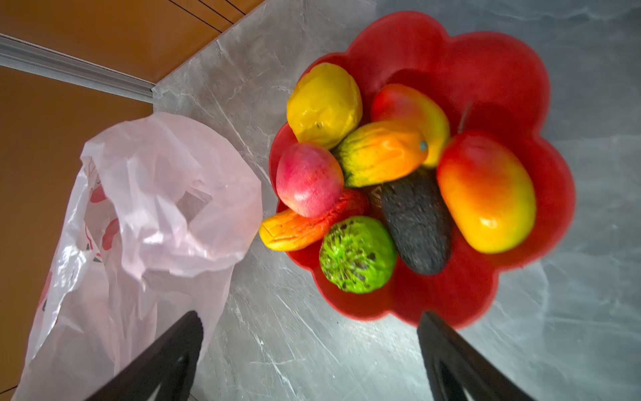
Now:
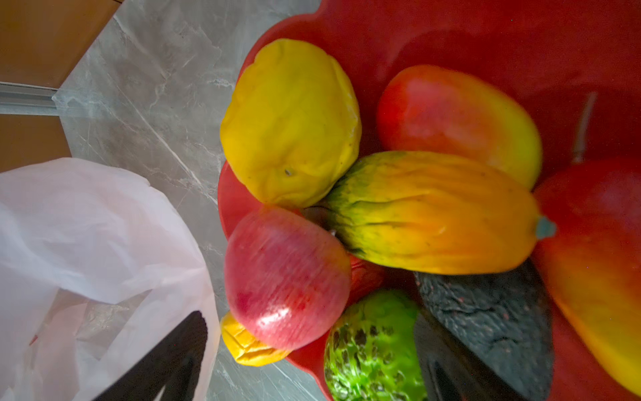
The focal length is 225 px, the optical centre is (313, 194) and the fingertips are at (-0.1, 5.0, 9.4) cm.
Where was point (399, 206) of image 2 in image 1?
[368, 137]
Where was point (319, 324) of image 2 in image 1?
[323, 192]
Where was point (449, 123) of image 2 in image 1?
[401, 110]
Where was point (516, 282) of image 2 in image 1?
[427, 191]
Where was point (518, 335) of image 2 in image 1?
[425, 221]
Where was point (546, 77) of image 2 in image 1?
[453, 95]
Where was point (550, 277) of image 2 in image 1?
[440, 185]
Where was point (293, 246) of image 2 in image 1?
[315, 152]
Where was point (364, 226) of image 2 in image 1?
[352, 152]
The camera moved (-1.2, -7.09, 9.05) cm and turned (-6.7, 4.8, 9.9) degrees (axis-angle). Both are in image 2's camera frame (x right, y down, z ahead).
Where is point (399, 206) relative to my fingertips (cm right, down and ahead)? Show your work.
Match in image 1: (368, 137)
Lens distortion: small
Without the rotation = (368, 137) rotated by (6.7, -4.8, -9.9) degrees = (337, 102)
Disparity in y = 102 − 206 = -104 px
Pixels from centre = 102 − 194 = -92 px
Depth = (focal length × move down − pixels from centre × move ahead) ÷ disparity = (225 × (-7.09) − (-92) × 9.05) ÷ (-104) = (-1595.25 − (-832.6)) ÷ (-104) = -762.65 ÷ (-104) = 7.3 cm
Right of the camera = (x − centre x) × depth ÷ focal length = (399 − 313) × 7.3 ÷ 225 = 2.8 cm
Down from the camera = (y − centre y) × depth ÷ focal length = (206 − 194) × 7.3 ÷ 225 = 0.4 cm
Offset = (right, down, depth) − fingertips = (2.8, 0.4, 7.3) − (-0.1, 5.0, 9.4) = (2.9, -4.6, -2.1) cm
Would the fingertips close on that exact spot? no
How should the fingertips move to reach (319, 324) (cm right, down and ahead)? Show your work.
Match in image 1: (323, 192)
Lens distortion: small
Without the rotation = (323, 192) rotated by (6.7, -4.8, -9.9) degrees = (301, 166)
Disparity in y = 166 − 324 = -158 px
Pixels from centre = 166 − 194 = -28 px
Depth = (focal length × move down − pixels from centre × move ahead) ÷ disparity = (225 × (-7.09) − (-28) × 9.05) ÷ (-158) = (-1595.25 − (-253.4)) ÷ (-158) = -1341.85 ÷ (-158) = 8.5 cm
Right of the camera ≈ 0.3 cm
Down from the camera ≈ 4.6 cm
Offset = (right, down, depth) − fingertips = (0.3, 4.6, 8.5) − (-0.1, 5.0, 9.4) = (0.4, -0.4, -0.9) cm
Would the fingertips close on that exact spot? yes
